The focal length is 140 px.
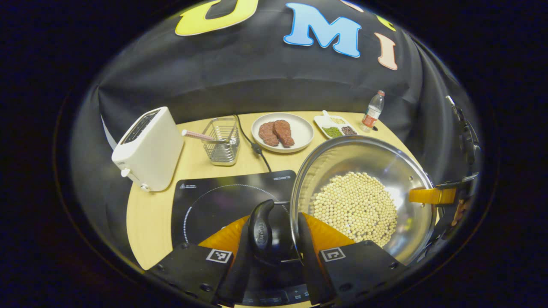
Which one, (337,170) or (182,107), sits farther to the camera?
(182,107)

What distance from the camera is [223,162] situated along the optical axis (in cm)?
34.9

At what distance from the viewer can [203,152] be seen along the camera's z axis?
397 mm

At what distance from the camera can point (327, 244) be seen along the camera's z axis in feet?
0.249

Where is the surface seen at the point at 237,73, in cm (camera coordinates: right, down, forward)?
(-13.1, -33.8, 40.3)

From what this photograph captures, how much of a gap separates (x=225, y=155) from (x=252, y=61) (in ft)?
1.269

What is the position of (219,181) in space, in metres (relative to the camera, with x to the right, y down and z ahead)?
(-0.118, 0.064, 0.274)

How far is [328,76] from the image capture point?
0.458m

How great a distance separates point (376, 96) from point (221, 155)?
63.0 cm

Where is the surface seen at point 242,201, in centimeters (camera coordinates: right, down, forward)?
(-6.0, 10.0, 24.5)

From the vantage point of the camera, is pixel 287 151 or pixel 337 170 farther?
pixel 287 151

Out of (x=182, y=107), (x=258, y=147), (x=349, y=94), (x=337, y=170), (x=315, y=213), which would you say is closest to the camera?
(x=315, y=213)

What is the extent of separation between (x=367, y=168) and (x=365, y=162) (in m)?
0.016

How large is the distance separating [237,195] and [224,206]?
3.7 cm

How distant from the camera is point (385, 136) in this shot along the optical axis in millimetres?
500

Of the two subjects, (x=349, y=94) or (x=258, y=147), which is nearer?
(x=258, y=147)

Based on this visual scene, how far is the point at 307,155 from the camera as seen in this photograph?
16.03 inches

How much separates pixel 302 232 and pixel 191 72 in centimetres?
58.5

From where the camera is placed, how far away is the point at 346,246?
0.063m

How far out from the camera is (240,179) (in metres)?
0.281

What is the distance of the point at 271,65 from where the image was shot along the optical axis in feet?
1.311

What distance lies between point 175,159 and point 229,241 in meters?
0.374

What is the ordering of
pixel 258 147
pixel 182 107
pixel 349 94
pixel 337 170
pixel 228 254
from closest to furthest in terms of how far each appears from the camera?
pixel 228 254
pixel 337 170
pixel 258 147
pixel 182 107
pixel 349 94
